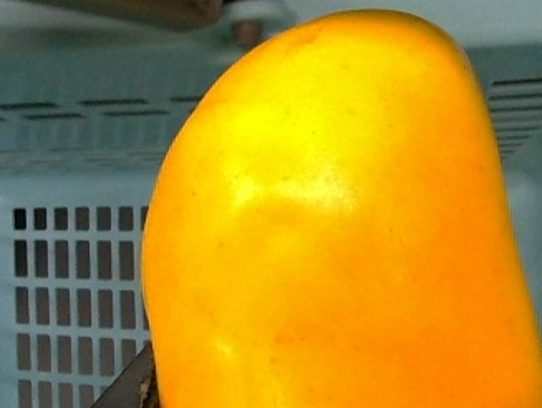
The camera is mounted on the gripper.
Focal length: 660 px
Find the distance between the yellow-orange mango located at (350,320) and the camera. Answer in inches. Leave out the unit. 2.9
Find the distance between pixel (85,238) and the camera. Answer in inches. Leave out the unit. 15.2
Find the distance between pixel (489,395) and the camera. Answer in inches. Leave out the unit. 3.0
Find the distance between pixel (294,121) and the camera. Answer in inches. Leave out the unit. 3.1
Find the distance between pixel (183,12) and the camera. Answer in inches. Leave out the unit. 5.5
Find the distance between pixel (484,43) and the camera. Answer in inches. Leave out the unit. 5.7
